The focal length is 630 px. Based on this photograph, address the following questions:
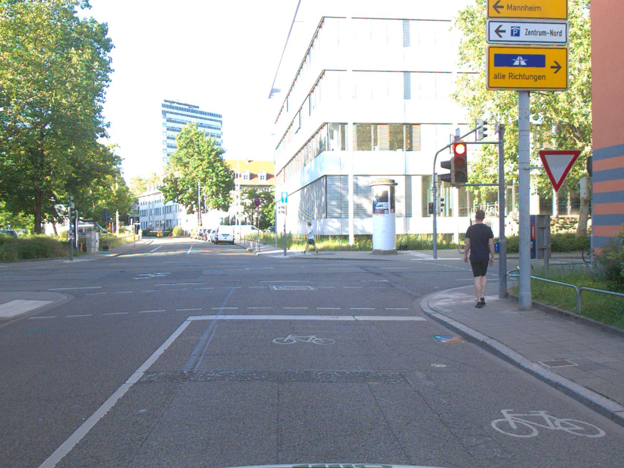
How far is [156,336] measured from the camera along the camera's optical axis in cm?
949

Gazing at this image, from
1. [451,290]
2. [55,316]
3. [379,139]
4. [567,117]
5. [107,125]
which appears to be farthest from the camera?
[379,139]

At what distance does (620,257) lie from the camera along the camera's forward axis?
9.96 metres

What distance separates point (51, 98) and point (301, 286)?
23.9 meters

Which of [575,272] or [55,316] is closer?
[55,316]

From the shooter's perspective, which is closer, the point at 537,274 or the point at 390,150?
the point at 537,274

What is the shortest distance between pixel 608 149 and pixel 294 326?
10.9m

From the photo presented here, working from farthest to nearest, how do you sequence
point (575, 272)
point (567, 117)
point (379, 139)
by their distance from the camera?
point (379, 139)
point (567, 117)
point (575, 272)

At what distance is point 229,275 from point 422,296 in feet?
26.1

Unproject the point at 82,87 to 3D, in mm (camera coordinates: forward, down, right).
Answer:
(32846, -7325, -12010)

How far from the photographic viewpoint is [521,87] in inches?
441

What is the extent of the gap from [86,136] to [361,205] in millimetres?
20705

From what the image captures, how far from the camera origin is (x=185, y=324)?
1048 cm

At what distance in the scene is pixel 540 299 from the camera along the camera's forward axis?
1171 centimetres

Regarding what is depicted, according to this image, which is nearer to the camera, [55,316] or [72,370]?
[72,370]

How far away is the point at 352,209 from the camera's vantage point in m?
43.3

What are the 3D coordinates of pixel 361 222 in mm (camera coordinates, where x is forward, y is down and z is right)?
(47334, -858, 3713)

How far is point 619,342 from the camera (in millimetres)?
8149

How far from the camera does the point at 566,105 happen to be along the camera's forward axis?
3136 cm

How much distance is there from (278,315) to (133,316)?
9.01 feet

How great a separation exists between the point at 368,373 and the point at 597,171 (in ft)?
41.9

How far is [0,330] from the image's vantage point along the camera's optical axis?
1097cm

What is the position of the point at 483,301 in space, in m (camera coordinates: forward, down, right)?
(12.33, 1.26, 3.35)
